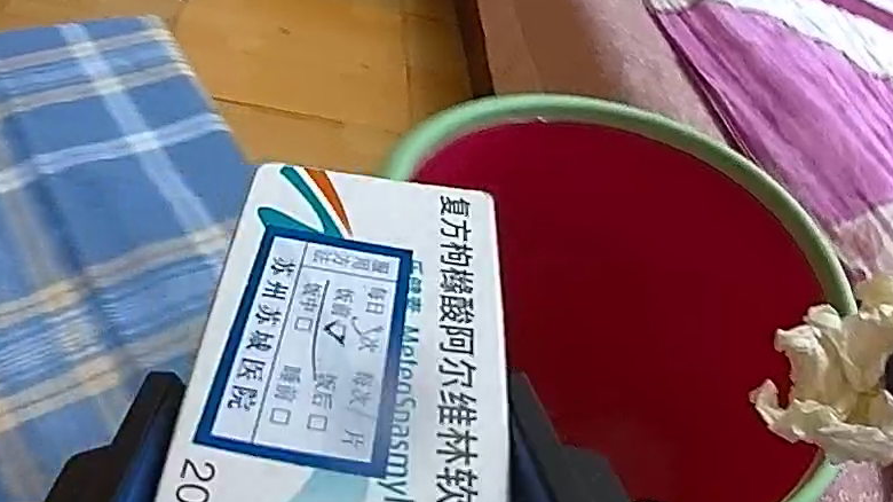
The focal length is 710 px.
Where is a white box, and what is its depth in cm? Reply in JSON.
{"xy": [331, 492], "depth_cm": 8.8}
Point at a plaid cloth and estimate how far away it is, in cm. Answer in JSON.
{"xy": [20, 212], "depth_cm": 26.4}
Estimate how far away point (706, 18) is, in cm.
78.0
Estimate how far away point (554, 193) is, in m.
0.379
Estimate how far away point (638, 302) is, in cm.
40.2
